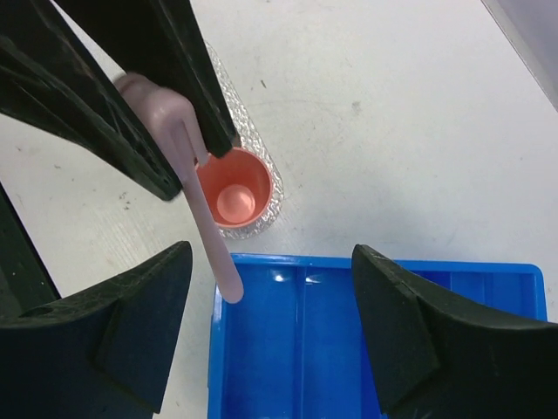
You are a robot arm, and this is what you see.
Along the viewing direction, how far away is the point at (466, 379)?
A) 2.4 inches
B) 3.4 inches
A) 2.4 inches
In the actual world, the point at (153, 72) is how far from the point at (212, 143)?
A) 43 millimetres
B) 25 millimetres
B) 25 millimetres
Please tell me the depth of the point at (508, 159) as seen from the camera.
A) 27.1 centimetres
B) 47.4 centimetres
B) 47.4 centimetres
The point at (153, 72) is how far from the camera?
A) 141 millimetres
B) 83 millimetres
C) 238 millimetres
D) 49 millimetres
B) 83 millimetres
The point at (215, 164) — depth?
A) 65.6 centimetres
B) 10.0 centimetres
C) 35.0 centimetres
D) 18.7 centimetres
C) 35.0 centimetres
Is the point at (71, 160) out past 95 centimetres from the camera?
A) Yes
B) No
B) No
